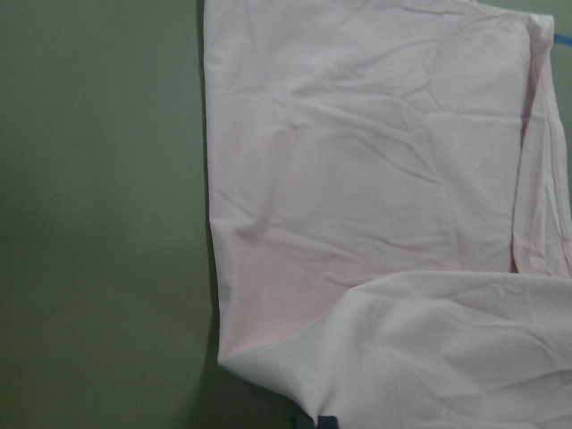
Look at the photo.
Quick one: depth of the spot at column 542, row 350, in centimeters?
About 34 cm.

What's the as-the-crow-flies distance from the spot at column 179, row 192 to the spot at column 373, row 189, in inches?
I'd say 7 in.

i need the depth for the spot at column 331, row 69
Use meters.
Roughly 0.37 m.

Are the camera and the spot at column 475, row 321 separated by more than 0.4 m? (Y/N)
N.

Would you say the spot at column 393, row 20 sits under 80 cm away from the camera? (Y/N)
Y.

